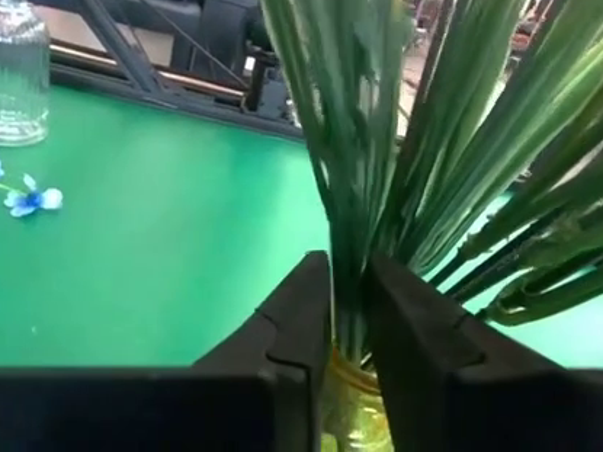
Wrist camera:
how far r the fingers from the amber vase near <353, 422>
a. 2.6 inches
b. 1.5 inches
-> b.
